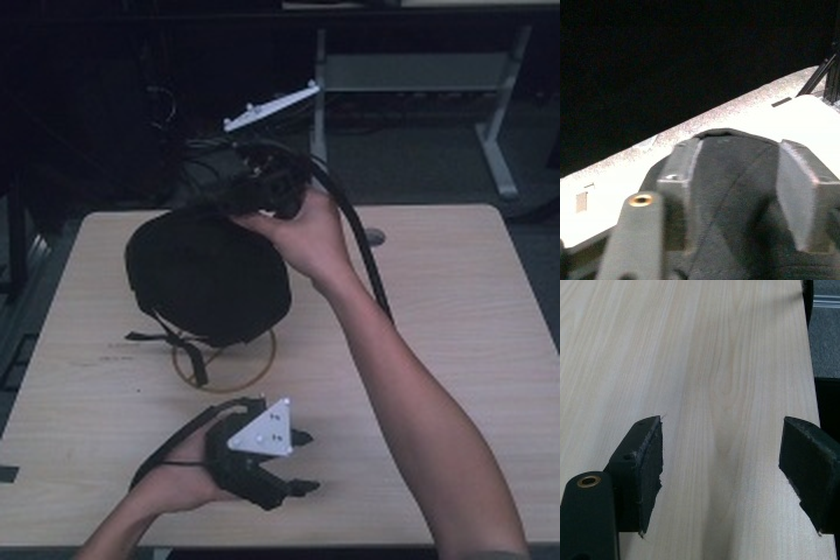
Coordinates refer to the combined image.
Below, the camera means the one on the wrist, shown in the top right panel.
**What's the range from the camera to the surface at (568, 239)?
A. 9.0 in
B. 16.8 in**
B.

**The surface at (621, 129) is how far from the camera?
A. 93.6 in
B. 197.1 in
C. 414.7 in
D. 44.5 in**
D.

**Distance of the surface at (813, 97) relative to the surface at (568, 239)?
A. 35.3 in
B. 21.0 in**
B.

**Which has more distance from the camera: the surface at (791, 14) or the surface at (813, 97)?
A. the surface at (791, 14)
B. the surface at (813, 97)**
A.

